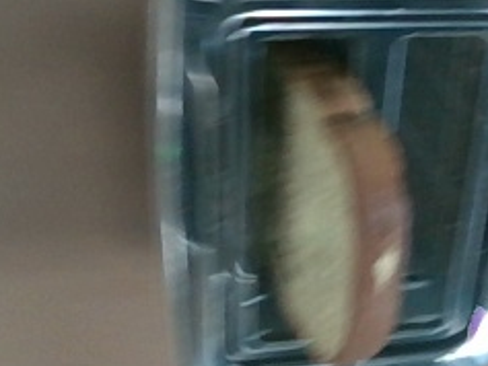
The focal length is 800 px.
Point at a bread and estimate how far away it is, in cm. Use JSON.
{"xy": [340, 196], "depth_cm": 26.7}
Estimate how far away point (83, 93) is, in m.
0.465
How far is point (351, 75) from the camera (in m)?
0.291
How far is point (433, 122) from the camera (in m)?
0.314
